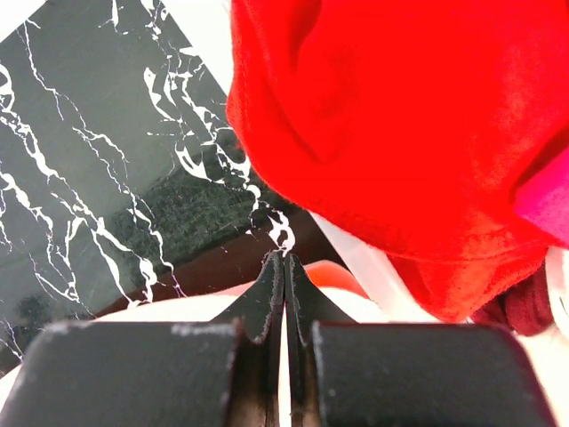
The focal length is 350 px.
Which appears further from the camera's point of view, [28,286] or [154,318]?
[28,286]

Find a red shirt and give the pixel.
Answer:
[400,116]

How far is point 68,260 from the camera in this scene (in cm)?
26.6

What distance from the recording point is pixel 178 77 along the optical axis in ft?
0.720

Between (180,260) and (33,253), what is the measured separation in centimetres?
12.4

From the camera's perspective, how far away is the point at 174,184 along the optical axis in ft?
0.777

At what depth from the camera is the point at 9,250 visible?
273 mm

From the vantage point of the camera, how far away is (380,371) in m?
0.031

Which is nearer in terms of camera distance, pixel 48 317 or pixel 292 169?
pixel 292 169

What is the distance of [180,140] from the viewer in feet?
0.751

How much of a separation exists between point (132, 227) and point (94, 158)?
0.054 meters

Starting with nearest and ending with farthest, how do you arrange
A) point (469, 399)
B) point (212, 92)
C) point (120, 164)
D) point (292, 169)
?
1. point (469, 399)
2. point (292, 169)
3. point (212, 92)
4. point (120, 164)

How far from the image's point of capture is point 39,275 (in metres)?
0.273

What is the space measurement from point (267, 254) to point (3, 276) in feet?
0.731

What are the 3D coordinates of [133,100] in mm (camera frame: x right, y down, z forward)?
(-102, -77, 228)

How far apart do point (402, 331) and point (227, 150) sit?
0.205 metres

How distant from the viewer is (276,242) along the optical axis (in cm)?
23.4

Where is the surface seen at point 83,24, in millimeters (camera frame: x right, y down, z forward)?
(-132, -124, 222)
